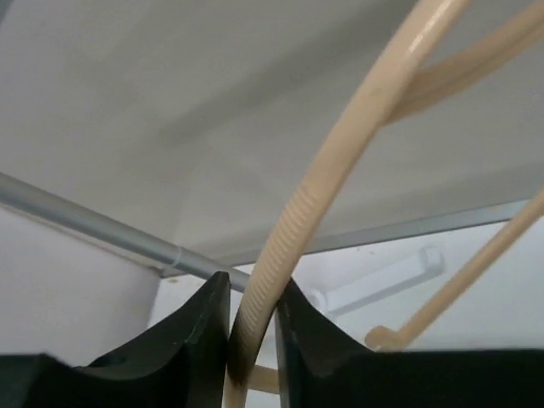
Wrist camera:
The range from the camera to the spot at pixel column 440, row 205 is 50.6 cm.
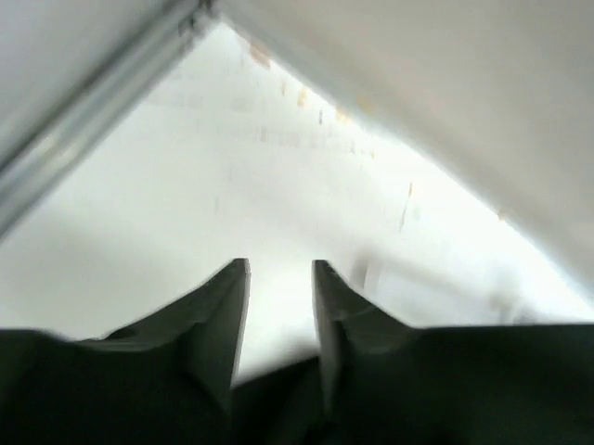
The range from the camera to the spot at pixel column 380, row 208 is 39.5 cm.
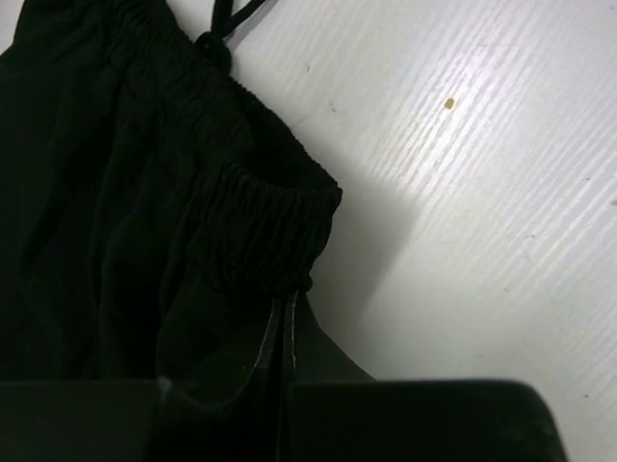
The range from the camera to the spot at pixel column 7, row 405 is 3.2 cm.
